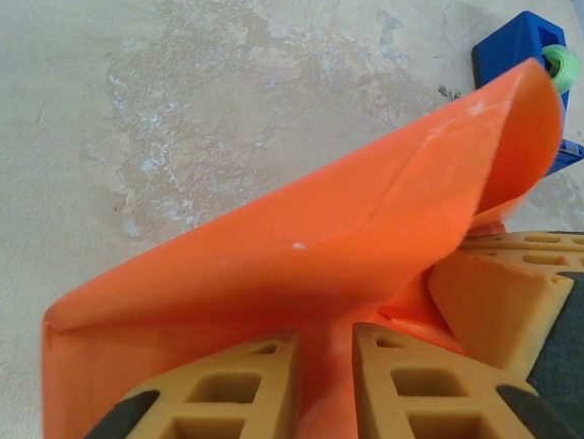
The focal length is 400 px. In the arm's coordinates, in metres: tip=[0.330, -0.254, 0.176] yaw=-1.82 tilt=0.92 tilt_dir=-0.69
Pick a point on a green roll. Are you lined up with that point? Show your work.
Green roll: pixel (565, 63)
Going straight down, the gripper lands at: (185, 340)
Offset right in the image ≈ 0.290 m
Offset up in the image ≈ 0.240 m
Image right, in the arm's axes = (cos(yaw), sin(yaw)) = (cos(-1.82), sin(-1.82)) = (-0.247, -0.969)
Image up, in the arm's axes = (-sin(yaw), cos(yaw)) = (0.969, -0.247)
Move = offset right × image right + offset up × image up = 0.290 × (-0.247, -0.969) + 0.240 × (0.969, -0.247) = (0.161, -0.340) m
Target = tip + move = (0.330, -0.254) + (0.161, -0.340) = (0.491, -0.594) m
Length of the move = √(0.161² + (-0.340)²) = 0.376 m
Lined up (within 0.02 m)? 0.376 ≥ 0.02, so no
